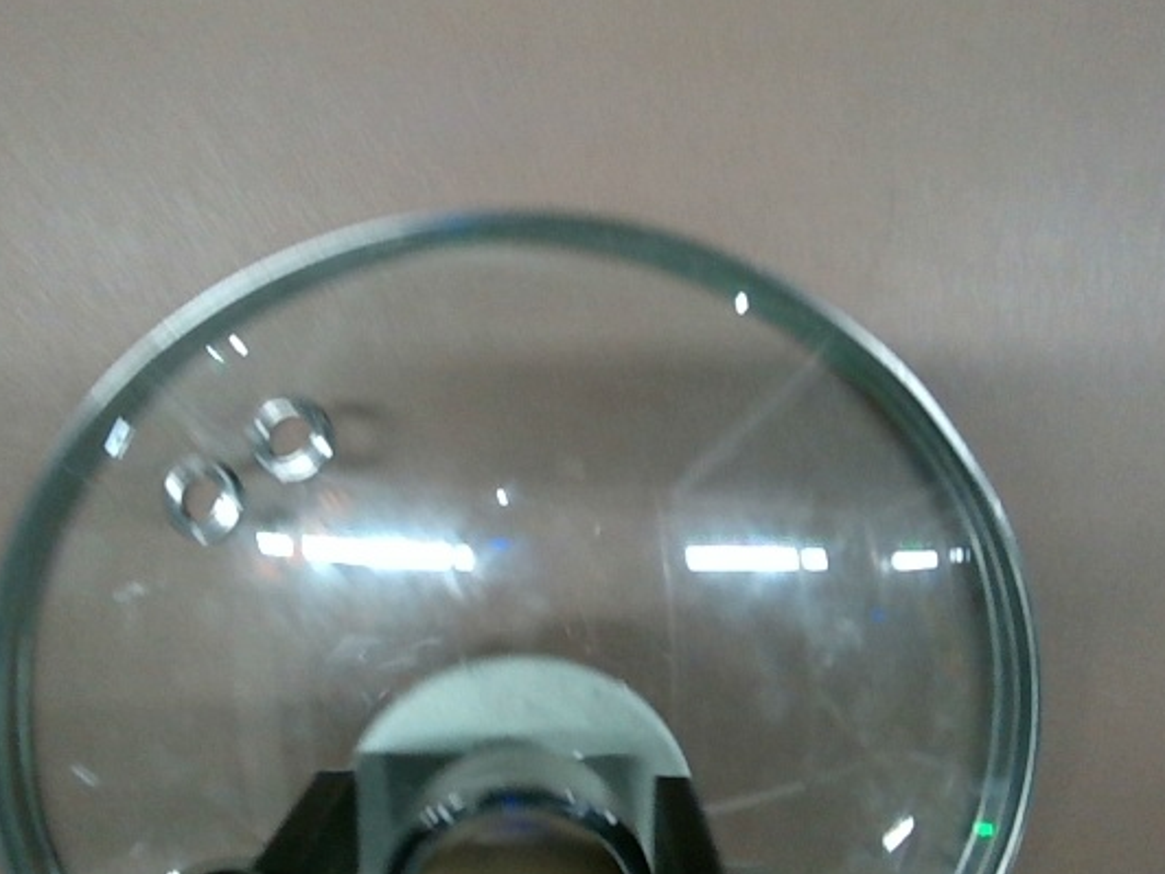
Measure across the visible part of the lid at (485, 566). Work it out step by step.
Physical size ≈ 23.2 cm
Edge pixels: (4, 560), (1018, 573)
Size in the image = √((1018 - 4)² + (573 - 560)²) = 1014 px
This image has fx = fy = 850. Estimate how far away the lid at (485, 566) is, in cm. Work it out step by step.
Distance = focal length × physical size / size in the image = 850 × 23.2 / 1014 = 19.4 cm
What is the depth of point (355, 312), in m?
0.18
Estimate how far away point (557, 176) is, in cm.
18.0
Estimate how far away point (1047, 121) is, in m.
0.18
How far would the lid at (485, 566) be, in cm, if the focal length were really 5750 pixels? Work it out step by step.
Distance = focal length × physical size / size in the image = 5750 × 23.2 / 1014 = 131.6 cm
